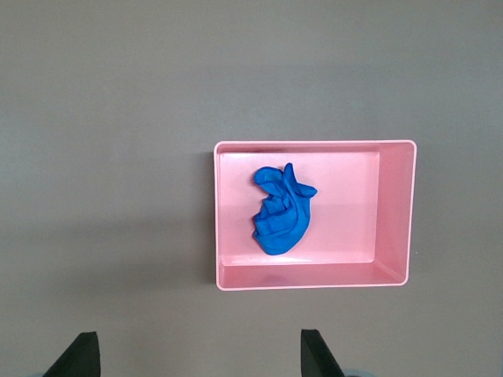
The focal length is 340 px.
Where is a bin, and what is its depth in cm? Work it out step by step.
Position in the image: (309, 277)
Opposite edges: (215, 216), (411, 214)
Size in the image = √((411 - 215)² + (216 - 214)²) = 196 px
Physical size ≈ 33.3 cm
Depth = focal length × physical size / size in the image = 340 × 33.3 / 196 = 57.8 cm
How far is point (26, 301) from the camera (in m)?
0.654
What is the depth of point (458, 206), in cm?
65.0
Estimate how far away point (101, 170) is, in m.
0.622
